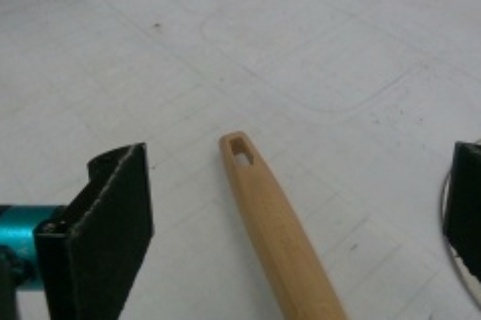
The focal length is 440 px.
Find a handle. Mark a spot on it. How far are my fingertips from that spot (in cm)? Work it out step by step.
Where the fingertips would meet: at (287, 180), depth ≈ 11.2 cm
Handle: at (314, 314), depth ≈ 15.9 cm
Ahead = object depth - fingertip depth = 15.9 - 11.2 = 4.7 cm
Right of the fingertips ≈ 1.4 cm
Down from the fingertips ≈ 5.2 cm
Distance = √(ahead² + right² + down²) = √(4.7² + 1.4² + 5.2²) = 7.1 cm
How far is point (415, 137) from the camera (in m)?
0.24
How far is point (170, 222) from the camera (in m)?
0.21
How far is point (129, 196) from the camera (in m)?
0.09
